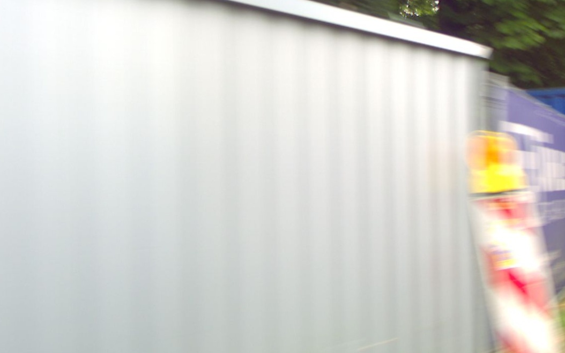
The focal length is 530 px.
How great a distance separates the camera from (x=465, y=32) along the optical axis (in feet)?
10.2

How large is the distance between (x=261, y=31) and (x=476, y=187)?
1781 mm

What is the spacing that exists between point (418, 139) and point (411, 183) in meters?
0.25

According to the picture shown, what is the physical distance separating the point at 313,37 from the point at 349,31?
26 cm

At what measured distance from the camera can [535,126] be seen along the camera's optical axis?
162 inches

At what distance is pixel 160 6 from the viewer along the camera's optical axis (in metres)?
2.15

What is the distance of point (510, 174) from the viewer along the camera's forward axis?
3549 millimetres

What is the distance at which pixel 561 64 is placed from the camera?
14193 mm

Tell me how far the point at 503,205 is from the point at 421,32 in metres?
1.11

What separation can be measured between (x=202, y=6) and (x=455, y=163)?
73.2 inches

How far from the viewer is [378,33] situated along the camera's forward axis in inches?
114

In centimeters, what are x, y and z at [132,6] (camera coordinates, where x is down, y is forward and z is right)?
(-64, 209, -58)

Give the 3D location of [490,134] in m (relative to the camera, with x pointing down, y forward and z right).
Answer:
(-0.25, 3.20, 1.29)

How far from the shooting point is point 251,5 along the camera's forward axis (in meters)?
2.40

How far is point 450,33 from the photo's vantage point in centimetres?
316

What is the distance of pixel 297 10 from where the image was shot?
2483 mm

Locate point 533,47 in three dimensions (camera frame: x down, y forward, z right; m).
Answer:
(-2.67, 11.08, 5.45)

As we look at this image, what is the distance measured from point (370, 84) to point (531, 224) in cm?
197
